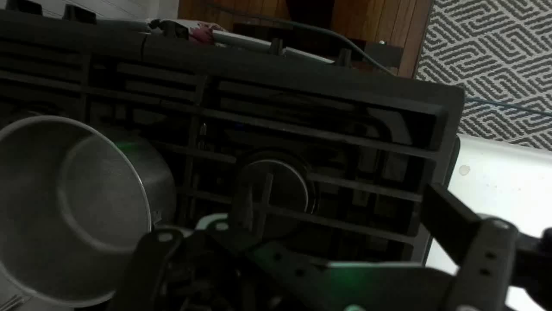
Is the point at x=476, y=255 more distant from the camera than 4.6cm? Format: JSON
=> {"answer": true}
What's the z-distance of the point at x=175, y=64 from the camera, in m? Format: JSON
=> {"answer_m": 0.380}
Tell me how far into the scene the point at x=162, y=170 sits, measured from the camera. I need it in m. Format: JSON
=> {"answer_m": 0.366}
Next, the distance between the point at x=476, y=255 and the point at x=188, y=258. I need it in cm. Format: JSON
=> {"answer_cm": 9.1}
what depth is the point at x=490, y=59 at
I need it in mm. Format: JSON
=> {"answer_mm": 1188}
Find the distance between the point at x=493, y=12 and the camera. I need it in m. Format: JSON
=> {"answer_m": 1.170}
